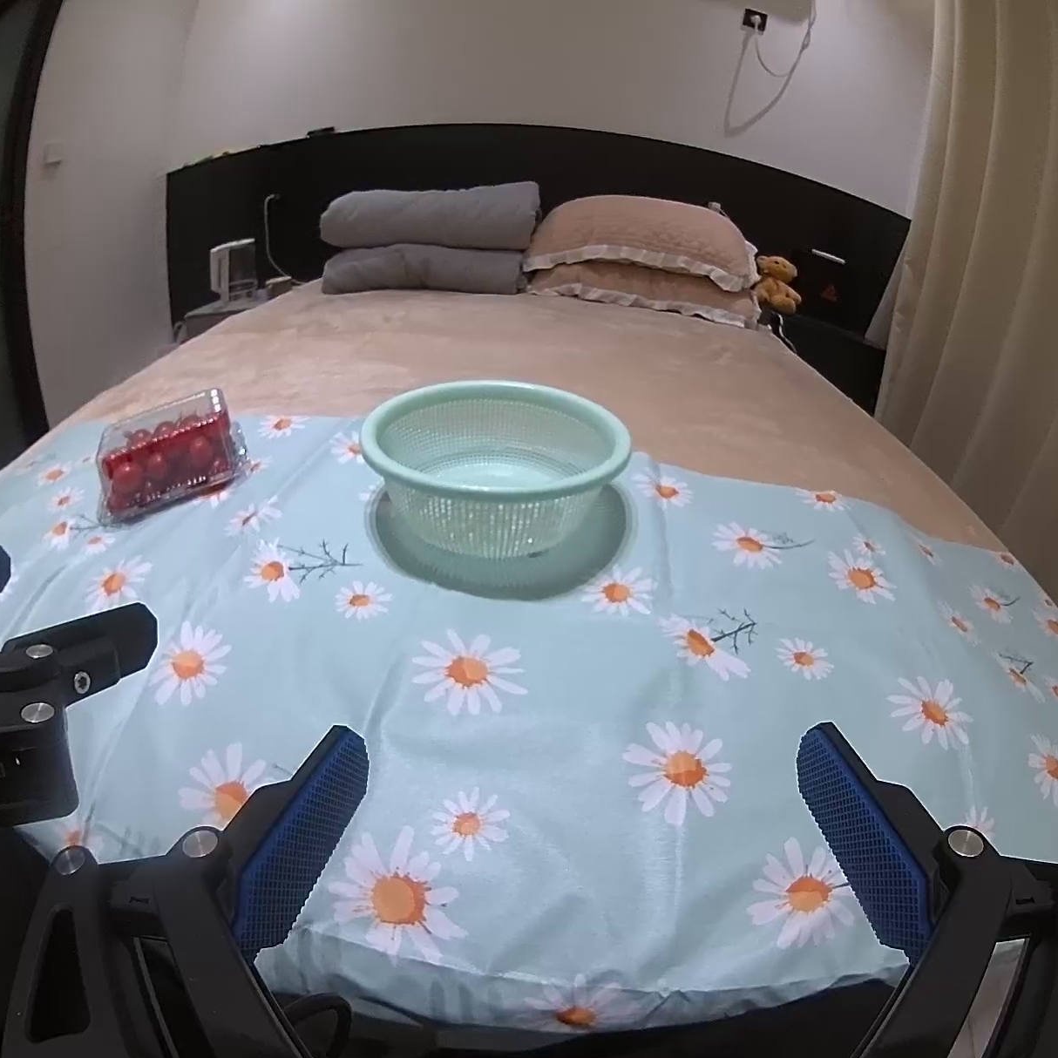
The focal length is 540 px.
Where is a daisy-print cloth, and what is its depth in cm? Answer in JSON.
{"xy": [584, 839], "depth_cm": 23.9}
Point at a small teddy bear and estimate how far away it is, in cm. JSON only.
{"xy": [773, 288], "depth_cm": 154.9}
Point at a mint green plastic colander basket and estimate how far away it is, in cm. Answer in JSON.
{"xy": [491, 470], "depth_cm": 49.5}
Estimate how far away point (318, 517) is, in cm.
40.5
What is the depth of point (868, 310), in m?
1.661
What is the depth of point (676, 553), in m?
0.423
